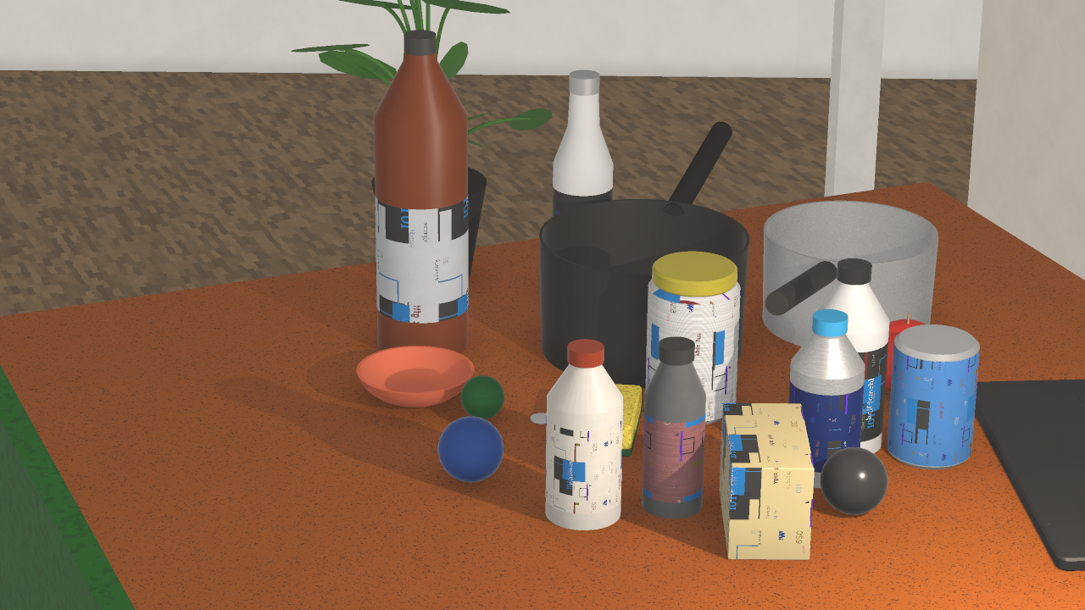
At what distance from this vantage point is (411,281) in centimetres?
246.8

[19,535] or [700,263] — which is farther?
[700,263]

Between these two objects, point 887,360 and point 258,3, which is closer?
point 887,360

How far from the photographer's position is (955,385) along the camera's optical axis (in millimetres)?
2261

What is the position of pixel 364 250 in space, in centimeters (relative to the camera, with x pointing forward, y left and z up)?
(448.2, 30.4, 9.3)

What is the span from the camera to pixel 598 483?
2170 mm

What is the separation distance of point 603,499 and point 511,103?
3.090m

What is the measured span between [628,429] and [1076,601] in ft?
1.414

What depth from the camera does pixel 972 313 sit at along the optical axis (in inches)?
103.12

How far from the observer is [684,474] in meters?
2.190

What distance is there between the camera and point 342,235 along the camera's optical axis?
14.907 feet

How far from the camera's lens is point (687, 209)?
2572 mm

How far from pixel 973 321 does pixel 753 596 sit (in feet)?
2.020

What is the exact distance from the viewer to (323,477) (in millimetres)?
2271

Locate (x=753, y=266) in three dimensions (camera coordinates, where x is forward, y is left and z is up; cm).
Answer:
(272.9, -21.9, 4.0)

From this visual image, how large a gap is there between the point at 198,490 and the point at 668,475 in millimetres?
404

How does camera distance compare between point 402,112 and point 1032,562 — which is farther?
point 402,112

